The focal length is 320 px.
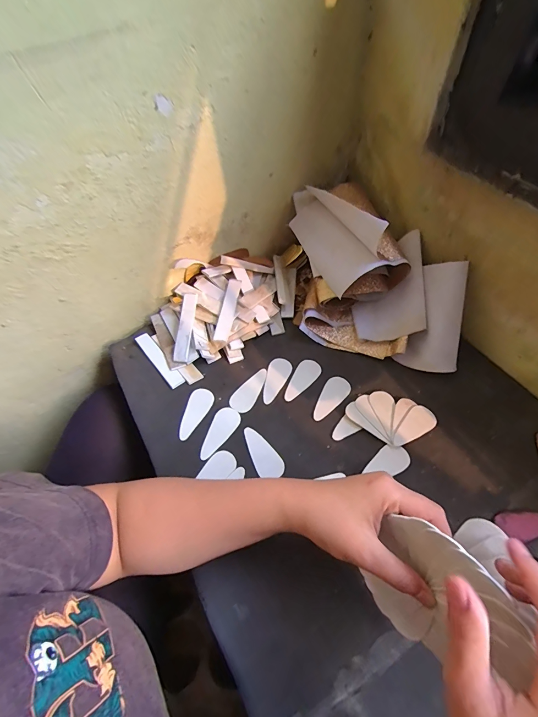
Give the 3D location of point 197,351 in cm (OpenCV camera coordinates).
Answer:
(-10.0, -1.0, 45.3)

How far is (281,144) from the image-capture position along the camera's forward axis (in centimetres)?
43.4

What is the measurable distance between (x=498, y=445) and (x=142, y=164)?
52.3cm

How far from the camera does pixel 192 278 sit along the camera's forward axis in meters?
0.51

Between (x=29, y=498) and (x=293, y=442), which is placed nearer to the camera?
(x=29, y=498)

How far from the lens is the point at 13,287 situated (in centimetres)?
37.9

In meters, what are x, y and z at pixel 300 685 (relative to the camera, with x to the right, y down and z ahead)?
(0.027, 0.285, 0.283)

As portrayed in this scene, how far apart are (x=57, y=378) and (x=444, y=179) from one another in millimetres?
602

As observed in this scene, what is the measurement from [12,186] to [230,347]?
0.29 metres

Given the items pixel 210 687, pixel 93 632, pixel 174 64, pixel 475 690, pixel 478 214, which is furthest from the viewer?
pixel 210 687

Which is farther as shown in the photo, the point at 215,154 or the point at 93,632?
the point at 215,154

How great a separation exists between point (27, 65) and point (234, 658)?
21.40 inches

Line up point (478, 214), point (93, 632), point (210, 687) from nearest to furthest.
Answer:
point (93, 632)
point (478, 214)
point (210, 687)

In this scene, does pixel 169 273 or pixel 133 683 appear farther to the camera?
pixel 169 273

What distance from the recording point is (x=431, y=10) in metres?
0.32

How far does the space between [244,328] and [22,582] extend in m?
0.35

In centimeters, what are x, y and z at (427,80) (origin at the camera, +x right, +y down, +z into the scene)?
(17.2, -30.2, 35.2)

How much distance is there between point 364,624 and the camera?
0.30m

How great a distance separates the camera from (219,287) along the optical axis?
49.2cm

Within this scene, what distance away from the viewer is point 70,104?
0.970ft

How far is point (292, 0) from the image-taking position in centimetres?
32.5

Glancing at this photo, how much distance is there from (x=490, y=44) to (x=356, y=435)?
424mm

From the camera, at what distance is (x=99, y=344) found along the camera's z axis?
504mm
